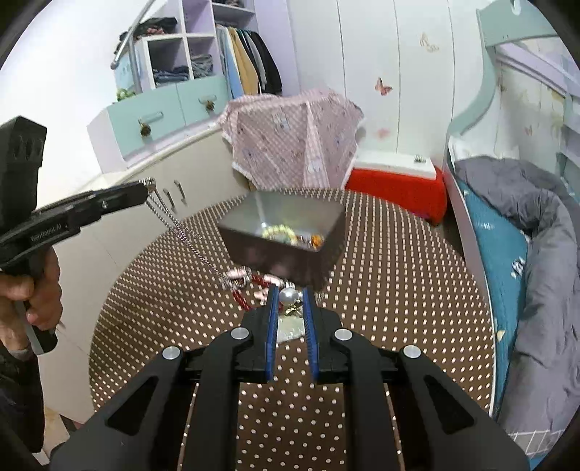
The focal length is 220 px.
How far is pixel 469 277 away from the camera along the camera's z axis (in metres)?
0.230

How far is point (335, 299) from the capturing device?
0.249 metres

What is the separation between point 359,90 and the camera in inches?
50.19

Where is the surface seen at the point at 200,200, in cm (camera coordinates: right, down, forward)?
(-42.9, -17.1, 101.2)

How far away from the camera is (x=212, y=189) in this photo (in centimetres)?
106.9

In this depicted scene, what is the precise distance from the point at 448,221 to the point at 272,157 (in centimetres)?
131.5

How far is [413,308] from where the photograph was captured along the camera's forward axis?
21.8 cm

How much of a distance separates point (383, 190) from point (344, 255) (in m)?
1.202

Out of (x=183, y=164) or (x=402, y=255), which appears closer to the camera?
(x=402, y=255)

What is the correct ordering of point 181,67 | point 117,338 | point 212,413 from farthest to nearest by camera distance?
point 181,67, point 117,338, point 212,413

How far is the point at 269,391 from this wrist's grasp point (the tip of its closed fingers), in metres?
0.118

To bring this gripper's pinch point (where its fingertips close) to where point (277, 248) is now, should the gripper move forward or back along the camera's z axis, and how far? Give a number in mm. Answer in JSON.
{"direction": "forward", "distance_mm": 113}

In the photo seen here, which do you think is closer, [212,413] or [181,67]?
[212,413]

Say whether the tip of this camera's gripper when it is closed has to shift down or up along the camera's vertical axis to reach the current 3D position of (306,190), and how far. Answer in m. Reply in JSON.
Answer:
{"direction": "up", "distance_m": 0.132}

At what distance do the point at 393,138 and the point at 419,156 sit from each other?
0.229 m

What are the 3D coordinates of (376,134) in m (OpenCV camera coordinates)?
(0.644, -0.748, 1.441)

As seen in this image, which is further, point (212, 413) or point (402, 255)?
point (402, 255)

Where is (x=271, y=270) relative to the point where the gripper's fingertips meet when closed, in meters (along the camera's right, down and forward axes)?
(-0.023, 0.006, 0.147)

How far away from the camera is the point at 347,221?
14.07 inches

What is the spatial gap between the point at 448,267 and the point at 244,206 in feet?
1.001

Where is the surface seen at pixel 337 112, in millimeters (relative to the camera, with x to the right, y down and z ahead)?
(274, -710, 1123)

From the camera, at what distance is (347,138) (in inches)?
49.56

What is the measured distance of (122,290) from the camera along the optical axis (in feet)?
0.945

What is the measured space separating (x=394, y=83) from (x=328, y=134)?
2.403 feet

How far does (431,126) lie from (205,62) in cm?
152.3

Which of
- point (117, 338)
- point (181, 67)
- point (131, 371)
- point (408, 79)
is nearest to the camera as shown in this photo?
point (131, 371)

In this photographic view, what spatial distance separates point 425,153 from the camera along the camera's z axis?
4.412ft
